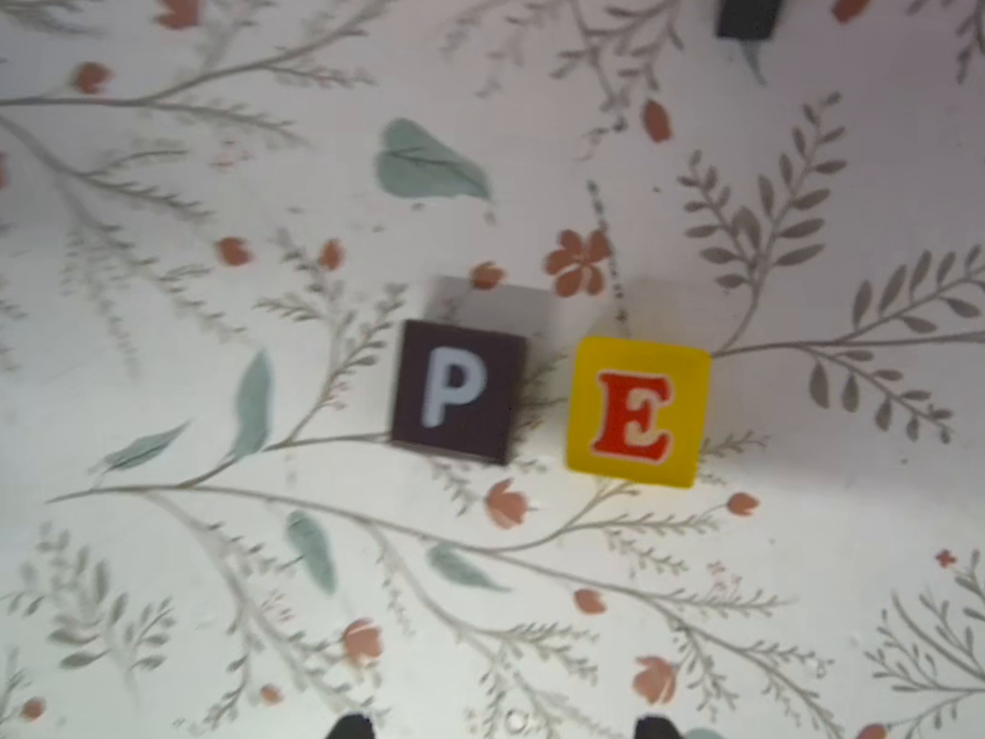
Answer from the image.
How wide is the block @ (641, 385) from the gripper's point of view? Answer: ~29mm
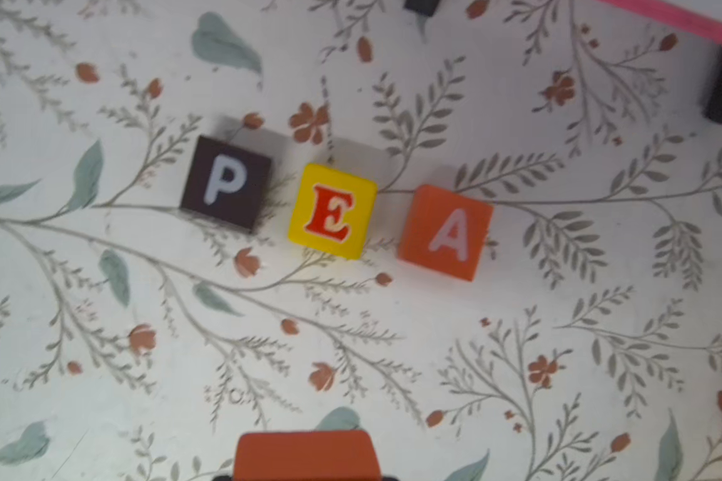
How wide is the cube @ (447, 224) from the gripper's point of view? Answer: ~32mm
